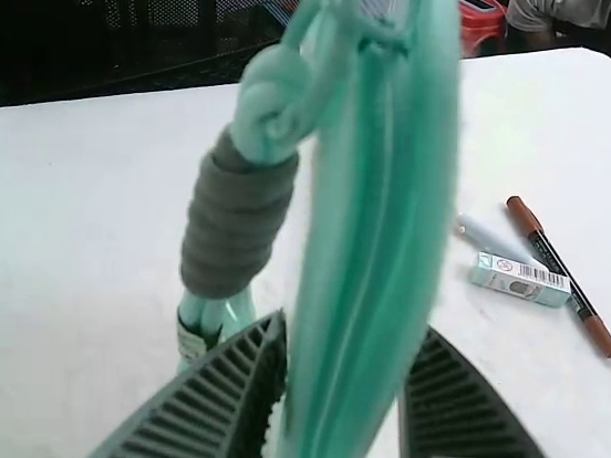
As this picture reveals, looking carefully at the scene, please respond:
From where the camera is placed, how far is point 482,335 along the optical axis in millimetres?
300

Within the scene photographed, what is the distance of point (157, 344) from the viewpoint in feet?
0.872

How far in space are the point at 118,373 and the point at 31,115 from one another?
0.851 feet

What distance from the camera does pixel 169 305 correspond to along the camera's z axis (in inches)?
11.17

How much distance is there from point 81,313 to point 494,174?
33.1 cm

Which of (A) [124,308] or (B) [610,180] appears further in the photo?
(B) [610,180]

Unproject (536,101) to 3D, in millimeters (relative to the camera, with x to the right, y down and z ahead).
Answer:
(239, -132, 513)

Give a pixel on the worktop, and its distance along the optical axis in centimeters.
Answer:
[73, 235], 32.0 centimeters

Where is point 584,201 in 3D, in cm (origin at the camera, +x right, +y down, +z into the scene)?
(22.6, -2.2, 40.1)

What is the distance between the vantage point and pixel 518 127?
0.476 meters

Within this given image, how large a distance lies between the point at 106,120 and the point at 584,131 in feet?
1.429

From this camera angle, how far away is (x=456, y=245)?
14.08 inches

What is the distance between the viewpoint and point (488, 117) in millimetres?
487

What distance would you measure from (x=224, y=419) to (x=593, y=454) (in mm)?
239

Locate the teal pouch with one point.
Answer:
(382, 178)

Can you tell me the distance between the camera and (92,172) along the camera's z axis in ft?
1.194

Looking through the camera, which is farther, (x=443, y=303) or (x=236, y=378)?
(x=443, y=303)

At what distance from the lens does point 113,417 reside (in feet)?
0.782

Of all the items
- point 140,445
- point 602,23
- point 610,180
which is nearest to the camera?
point 140,445
